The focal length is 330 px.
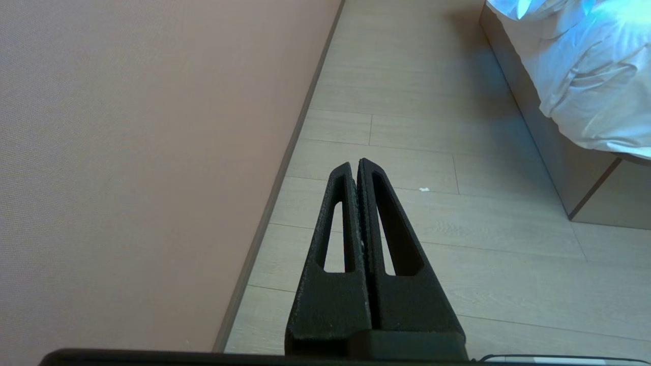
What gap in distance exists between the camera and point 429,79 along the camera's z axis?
148.2 centimetres

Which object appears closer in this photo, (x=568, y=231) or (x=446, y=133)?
(x=568, y=231)

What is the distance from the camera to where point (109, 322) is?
1.166 feet

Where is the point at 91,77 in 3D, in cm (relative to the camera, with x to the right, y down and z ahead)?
(-21.4, -10.0, 29.8)

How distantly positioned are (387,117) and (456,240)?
580mm

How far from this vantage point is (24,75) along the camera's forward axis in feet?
0.788

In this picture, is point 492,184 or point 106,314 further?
point 492,184

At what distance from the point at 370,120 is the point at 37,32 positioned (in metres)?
1.114

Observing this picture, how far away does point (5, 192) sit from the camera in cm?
23.6

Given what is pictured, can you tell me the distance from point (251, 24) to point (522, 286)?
0.875 m

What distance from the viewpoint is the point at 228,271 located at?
698 millimetres

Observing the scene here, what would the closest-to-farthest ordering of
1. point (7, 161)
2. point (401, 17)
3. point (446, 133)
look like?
point (7, 161)
point (446, 133)
point (401, 17)

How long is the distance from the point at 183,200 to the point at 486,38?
1.852 m

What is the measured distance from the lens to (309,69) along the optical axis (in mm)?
1311

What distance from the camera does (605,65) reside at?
2.050 ft

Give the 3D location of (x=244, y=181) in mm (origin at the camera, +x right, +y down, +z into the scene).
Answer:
(-183, -14, 741)

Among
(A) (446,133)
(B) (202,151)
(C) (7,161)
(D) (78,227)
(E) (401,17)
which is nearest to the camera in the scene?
(C) (7,161)

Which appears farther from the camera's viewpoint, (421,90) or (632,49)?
(421,90)

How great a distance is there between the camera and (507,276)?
2.730 ft

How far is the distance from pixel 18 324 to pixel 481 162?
1.168 m

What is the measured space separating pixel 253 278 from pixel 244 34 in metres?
0.563

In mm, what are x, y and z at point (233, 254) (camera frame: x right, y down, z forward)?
(-202, 147, 716)

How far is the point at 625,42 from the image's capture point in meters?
0.596
